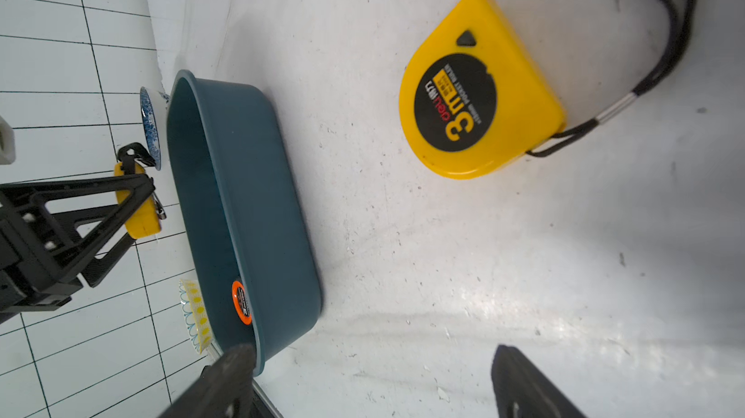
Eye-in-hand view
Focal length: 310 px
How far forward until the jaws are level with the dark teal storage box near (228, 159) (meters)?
0.148
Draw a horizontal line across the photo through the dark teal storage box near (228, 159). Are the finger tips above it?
no
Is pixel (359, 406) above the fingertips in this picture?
no
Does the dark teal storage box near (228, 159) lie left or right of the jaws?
left
